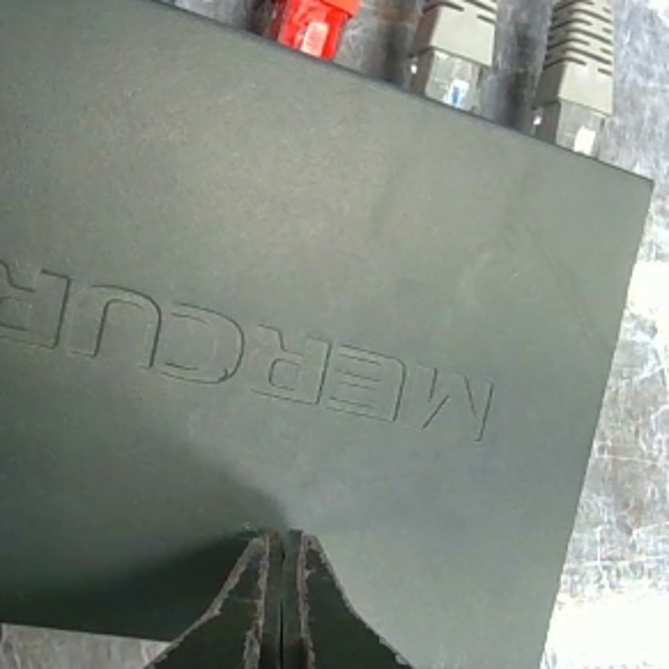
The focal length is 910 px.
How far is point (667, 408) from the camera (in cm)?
21.0
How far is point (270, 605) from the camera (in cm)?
11.4
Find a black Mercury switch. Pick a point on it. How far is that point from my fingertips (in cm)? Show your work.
Where the fingertips would meet: at (283, 557), depth ≈ 14.9 cm
Black Mercury switch: at (122, 191), depth ≈ 13.8 cm
Forward = object depth - fingertip depth = 13.8 - 14.9 = -1.1 cm
Right of the fingertips ≈ -2.5 cm
Down from the fingertips ≈ -5.7 cm
Total distance = sqrt(forward^2 + right^2 + down^2) = sqrt((-1.1)^2 + (-2.5)^2 + (-5.7)^2) = 6.3 cm
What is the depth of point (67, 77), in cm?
13.3
